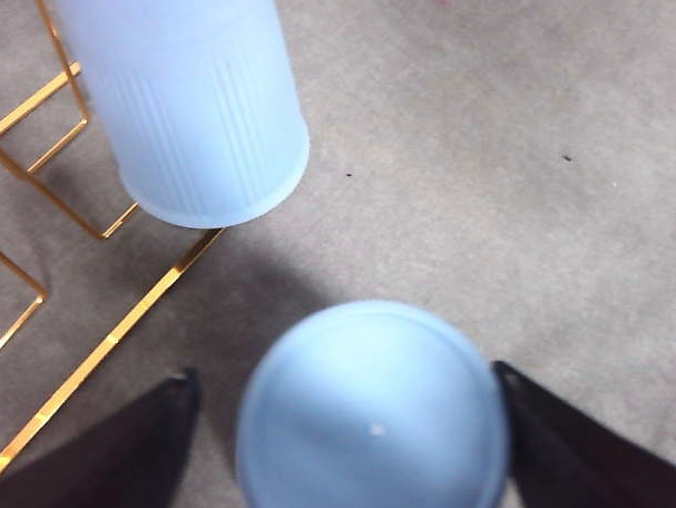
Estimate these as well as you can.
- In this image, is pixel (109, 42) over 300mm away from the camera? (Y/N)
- N
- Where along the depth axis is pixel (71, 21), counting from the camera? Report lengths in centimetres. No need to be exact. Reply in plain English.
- From the viewpoint of this photo, pixel (71, 21) is 15cm away.
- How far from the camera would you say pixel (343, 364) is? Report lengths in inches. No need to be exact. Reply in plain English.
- The range from the camera to pixel (343, 364) is 4in.
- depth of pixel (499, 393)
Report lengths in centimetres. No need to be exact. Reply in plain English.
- Along the camera's viewing axis, pixel (499, 393) is 11cm out.
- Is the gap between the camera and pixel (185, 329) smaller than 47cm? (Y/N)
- Y
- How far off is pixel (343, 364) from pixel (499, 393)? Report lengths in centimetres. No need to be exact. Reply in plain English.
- A string stretched from pixel (499, 393) to pixel (343, 364) would measure 3cm.
